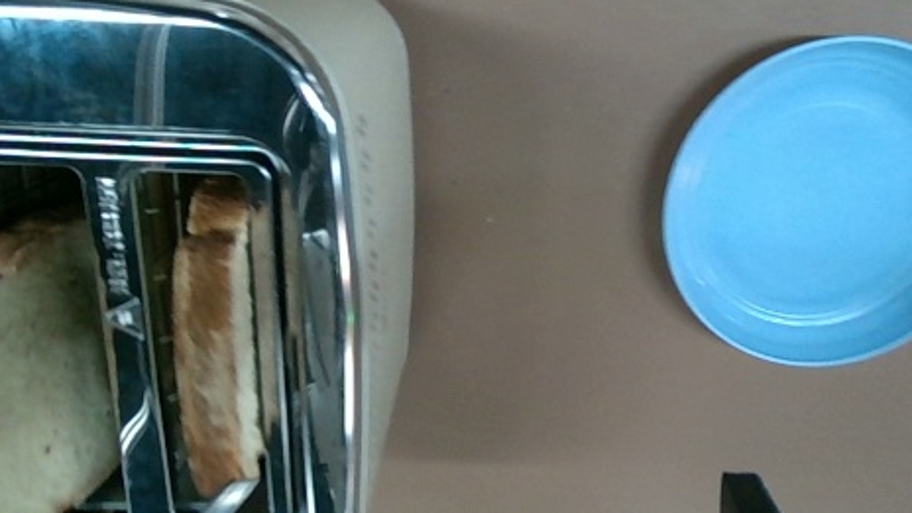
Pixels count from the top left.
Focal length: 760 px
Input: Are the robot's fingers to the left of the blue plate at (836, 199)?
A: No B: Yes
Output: B: Yes
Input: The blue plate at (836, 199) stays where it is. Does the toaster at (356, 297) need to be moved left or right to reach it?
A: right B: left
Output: A: right
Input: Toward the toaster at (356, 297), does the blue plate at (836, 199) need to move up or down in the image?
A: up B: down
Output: B: down
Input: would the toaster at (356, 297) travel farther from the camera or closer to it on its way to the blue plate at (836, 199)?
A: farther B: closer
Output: A: farther
